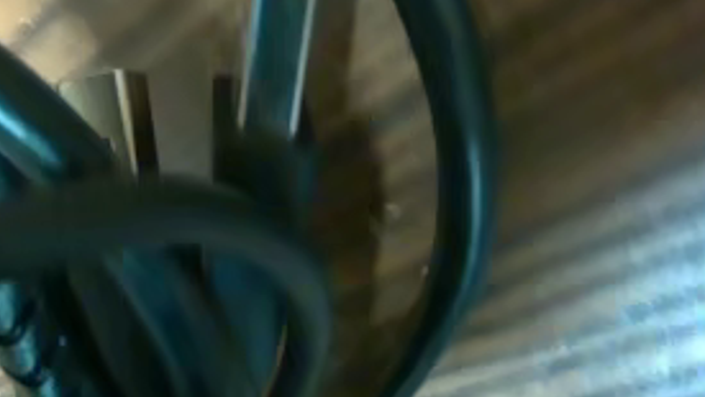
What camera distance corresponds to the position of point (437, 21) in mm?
66

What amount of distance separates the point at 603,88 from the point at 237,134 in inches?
1.17

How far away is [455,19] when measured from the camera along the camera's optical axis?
0.217 ft

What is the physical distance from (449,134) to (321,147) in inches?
0.53

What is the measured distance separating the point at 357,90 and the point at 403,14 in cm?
1.0

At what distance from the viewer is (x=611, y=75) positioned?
0.226 feet

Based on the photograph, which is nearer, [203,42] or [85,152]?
[85,152]

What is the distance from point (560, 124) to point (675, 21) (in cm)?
1.1

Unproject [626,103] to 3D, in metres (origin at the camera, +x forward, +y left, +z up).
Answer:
(0.070, -0.021, 0.007)

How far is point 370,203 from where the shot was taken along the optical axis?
0.081m

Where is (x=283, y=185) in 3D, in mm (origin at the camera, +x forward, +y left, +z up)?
(76, 7, 1)

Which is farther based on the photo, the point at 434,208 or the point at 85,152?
the point at 434,208

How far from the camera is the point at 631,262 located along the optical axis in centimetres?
7.7

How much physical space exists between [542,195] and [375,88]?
1.7 cm

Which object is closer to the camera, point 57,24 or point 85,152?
point 85,152

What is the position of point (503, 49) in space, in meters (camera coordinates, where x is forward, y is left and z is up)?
(0.070, -0.012, 0.012)

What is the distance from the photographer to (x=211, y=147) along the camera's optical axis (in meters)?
0.077

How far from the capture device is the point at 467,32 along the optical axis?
67mm

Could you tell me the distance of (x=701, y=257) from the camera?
75 mm

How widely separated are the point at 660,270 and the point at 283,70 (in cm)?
3.6

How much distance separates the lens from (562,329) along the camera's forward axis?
0.083 metres
